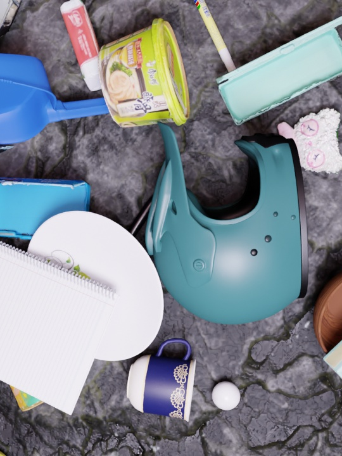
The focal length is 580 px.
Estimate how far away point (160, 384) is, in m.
0.787
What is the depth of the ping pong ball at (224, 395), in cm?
84.0
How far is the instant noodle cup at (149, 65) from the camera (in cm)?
81.3
